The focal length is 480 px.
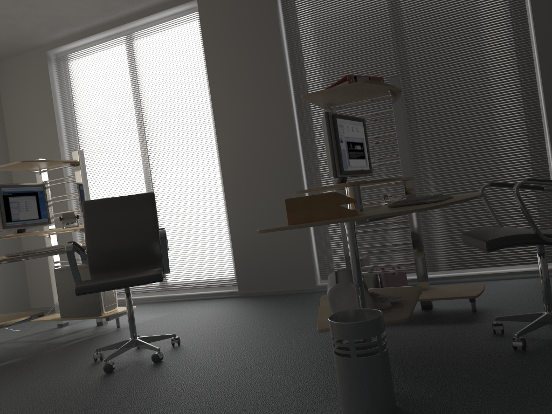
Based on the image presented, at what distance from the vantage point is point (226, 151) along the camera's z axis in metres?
4.62

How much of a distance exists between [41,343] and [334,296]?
9.30 feet

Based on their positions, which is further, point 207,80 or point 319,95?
point 207,80

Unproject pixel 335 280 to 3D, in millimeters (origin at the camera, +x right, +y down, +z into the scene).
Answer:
(282, 349, 2282)

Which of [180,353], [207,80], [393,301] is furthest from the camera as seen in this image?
[207,80]

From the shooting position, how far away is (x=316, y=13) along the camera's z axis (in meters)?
4.29

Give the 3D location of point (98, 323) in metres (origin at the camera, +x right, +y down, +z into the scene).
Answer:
(-1.57, 1.03, 4.23)

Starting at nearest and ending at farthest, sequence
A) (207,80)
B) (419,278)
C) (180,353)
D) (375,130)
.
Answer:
(180,353), (419,278), (375,130), (207,80)

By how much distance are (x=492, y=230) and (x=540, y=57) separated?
6.40 feet

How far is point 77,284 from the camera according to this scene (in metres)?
2.73

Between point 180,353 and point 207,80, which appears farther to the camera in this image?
point 207,80

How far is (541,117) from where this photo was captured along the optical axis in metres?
3.68

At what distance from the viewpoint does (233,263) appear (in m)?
4.73

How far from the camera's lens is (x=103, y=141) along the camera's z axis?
208 inches

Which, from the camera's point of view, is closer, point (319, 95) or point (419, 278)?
point (319, 95)

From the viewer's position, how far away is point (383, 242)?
13.7 ft

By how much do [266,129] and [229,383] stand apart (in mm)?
2649

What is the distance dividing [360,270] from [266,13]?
3146mm

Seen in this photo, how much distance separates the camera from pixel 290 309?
3771 mm

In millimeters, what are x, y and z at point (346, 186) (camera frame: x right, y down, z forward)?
(374, -107, 2519)

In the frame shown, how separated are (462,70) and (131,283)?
3015 millimetres

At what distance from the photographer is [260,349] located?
283cm

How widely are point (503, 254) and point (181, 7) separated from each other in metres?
3.77
